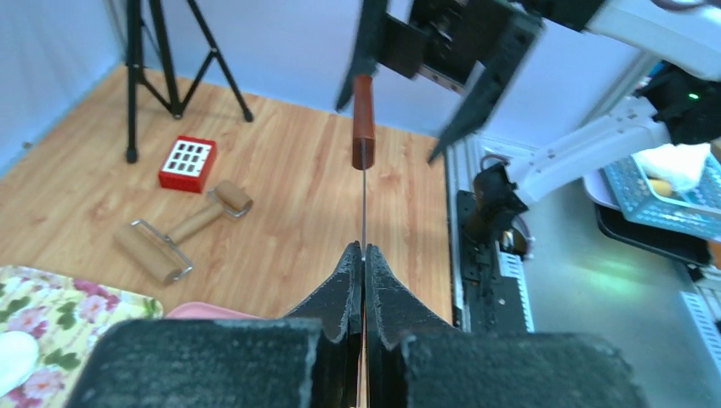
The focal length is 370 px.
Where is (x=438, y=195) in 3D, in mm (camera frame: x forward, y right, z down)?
(720, 139, -23)

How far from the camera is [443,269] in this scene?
24.25 inches

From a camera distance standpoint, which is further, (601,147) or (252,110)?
(252,110)

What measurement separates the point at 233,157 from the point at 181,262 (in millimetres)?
221

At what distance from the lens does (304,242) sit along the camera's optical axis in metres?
0.589

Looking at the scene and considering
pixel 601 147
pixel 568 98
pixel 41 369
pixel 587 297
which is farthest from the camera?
pixel 568 98

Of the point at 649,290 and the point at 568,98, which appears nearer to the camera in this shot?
the point at 649,290

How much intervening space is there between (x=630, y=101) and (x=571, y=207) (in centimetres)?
34.9

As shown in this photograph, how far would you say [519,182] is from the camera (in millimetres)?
541

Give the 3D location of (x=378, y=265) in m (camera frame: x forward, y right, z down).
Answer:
(0.117, 0.004, 0.018)

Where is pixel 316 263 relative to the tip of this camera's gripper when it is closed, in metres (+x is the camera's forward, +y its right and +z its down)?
(0.422, -0.077, 0.069)

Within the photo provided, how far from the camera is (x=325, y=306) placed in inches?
3.33

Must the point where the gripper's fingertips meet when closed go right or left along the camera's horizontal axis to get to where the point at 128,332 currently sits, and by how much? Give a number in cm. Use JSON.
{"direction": "left", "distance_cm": 2.1}

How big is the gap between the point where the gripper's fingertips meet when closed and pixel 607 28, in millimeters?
377

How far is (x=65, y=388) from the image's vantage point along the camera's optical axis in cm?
40.1

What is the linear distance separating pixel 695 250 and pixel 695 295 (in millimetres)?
99

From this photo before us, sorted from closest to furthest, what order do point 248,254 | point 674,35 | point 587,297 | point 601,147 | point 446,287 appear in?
point 674,35
point 601,147
point 248,254
point 446,287
point 587,297

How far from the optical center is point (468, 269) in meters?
0.622

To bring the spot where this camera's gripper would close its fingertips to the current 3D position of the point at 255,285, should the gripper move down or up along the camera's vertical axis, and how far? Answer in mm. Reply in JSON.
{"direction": "down", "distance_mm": 94}

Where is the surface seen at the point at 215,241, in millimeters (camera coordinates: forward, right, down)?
(555, -230, 52)

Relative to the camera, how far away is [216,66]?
79.0 centimetres

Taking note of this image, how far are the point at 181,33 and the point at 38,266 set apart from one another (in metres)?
0.511

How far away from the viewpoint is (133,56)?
1.756 feet

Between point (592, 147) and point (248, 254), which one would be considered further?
point (248, 254)

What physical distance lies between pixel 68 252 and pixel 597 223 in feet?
3.070

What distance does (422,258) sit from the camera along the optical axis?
0.620m

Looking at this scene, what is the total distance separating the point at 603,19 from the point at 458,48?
0.173m
